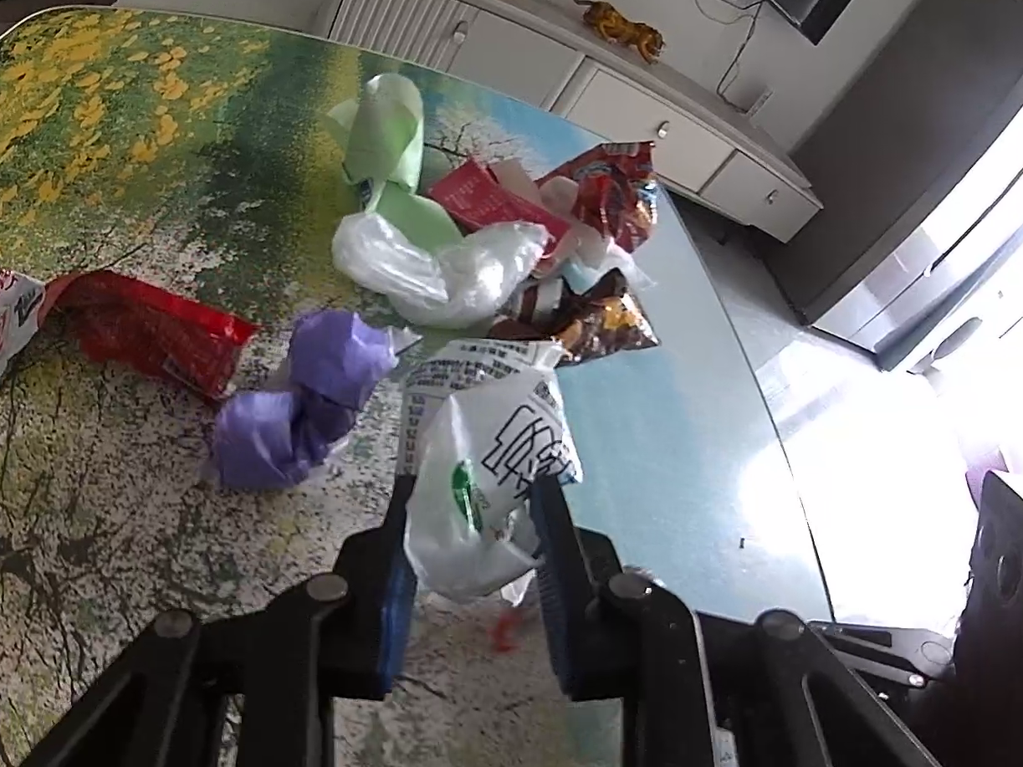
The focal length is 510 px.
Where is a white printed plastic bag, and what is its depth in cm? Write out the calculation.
Location: (495, 487)
Edge pixels: (460, 390), (512, 581)
Span in pixels = √((512 - 460)² + (581 - 390)²) = 198 px
Physical span ≈ 4.8 cm
Distance = focal length × physical span / span in pixels = 510 × 4.8 / 198 = 12.4 cm
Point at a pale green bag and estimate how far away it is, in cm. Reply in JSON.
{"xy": [386, 144], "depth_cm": 19.3}
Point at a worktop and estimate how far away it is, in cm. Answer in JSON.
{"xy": [94, 545], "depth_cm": 11.1}
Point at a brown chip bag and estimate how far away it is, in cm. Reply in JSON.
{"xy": [595, 319], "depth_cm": 21.7}
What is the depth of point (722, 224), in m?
1.773
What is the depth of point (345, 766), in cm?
10.7
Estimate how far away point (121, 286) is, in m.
0.125
